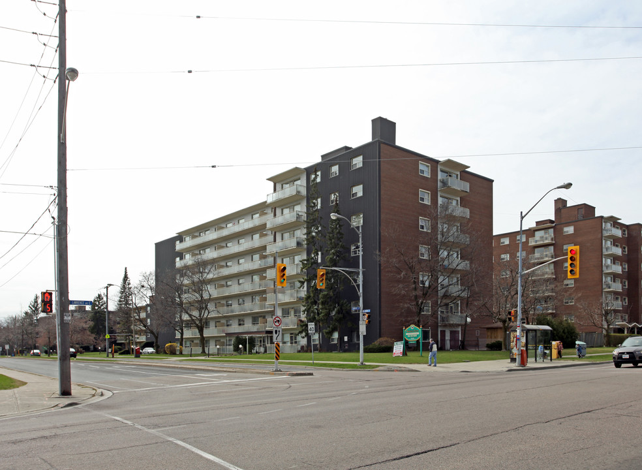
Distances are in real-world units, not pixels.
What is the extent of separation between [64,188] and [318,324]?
1523 inches

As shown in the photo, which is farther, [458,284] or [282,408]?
[458,284]

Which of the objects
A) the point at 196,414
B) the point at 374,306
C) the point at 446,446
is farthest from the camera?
the point at 374,306

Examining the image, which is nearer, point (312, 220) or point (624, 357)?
point (624, 357)

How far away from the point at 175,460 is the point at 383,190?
46.8 meters

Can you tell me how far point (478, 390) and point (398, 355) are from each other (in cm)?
2336

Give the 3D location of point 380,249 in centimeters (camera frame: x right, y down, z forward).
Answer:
(557, 132, 5231)

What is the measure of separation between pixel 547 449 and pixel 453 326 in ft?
169

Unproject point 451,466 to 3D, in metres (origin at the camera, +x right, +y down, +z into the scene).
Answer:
(1.59, 2.83, 6.80)

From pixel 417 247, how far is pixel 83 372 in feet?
106

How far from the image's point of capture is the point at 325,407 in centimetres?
1316

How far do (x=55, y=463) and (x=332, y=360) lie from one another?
34.0 metres

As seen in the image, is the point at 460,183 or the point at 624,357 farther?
the point at 460,183

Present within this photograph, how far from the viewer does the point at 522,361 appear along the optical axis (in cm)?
3278

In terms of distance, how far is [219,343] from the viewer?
7869cm

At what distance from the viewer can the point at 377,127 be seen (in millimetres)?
57312

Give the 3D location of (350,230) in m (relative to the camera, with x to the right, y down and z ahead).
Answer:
(2.98, -0.50, 56.94)

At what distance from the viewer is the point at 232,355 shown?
60.9m

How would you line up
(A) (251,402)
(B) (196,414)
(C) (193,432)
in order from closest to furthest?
(C) (193,432) → (B) (196,414) → (A) (251,402)

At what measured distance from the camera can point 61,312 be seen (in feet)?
62.3

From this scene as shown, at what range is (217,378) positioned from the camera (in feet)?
88.7

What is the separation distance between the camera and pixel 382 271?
5203cm

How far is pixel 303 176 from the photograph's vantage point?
63.8 metres
